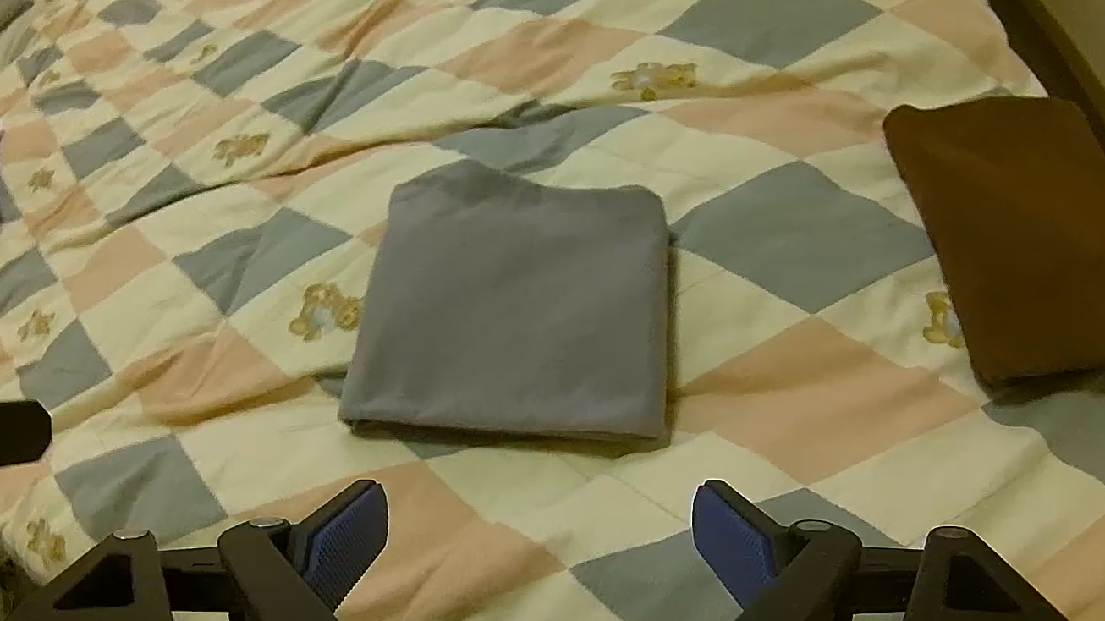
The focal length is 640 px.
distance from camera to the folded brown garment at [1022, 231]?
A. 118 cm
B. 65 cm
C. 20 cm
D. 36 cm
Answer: D
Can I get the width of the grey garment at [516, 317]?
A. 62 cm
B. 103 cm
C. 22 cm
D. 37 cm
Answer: C
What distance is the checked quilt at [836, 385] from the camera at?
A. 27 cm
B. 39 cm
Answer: B
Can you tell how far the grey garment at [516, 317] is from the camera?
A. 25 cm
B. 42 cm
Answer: B
